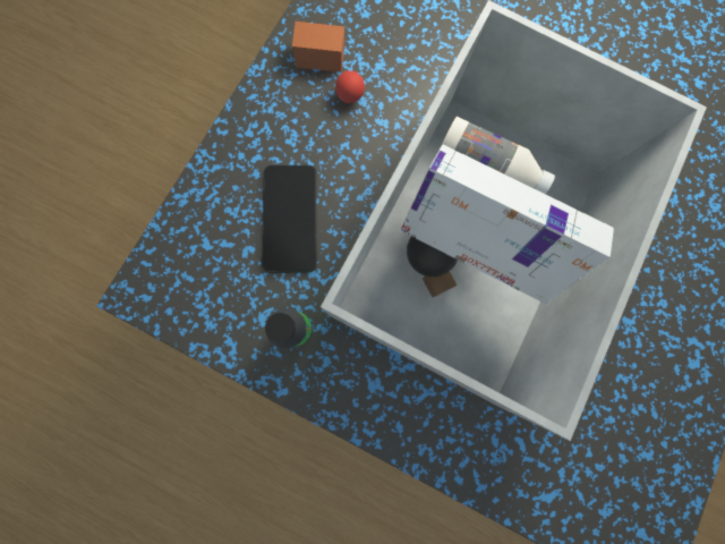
Of the bottle near column 288, row 328 and the block near column 318, row 47, is the latter farther from the camera?
1. No
2. Yes
Answer:
2.
What is the depth value of the ball near column 350, row 86?
1. 54.6 centimeters
2. 26.2 centimeters
Answer:
1.
the depth at point column 487, row 265?
1. 22.3 centimeters
2. 11.3 centimeters
3. 86.5 centimeters
4. 43.9 centimeters
Answer:
4.
If I drew a straight line from point column 39, row 115 to the ball near column 350, row 86, how long would it be?
1. 136.4 centimeters
2. 259.0 centimeters
Answer:
1.
Tell me if the phone near column 289, row 219 is nearer to the camera than 100 centimeters.
1. No
2. Yes
Answer:
2.
Between point column 356, row 312 and point column 39, row 115, which is further from where the shot was taken?
1. point column 39, row 115
2. point column 356, row 312
Answer:
1.
Find the real distance, not the image one, between the block near column 318, row 47 and the bottle near column 288, row 328.
1. 24.4 centimeters
2. 40.4 centimeters
3. 14.7 centimeters
4. 8.9 centimeters
Answer:
2.
What is the true 3D distance from point column 52, row 130 to the phone near column 289, row 219?
1. 74.3 centimeters
2. 42.8 centimeters
3. 128.9 centimeters
Answer:
3.
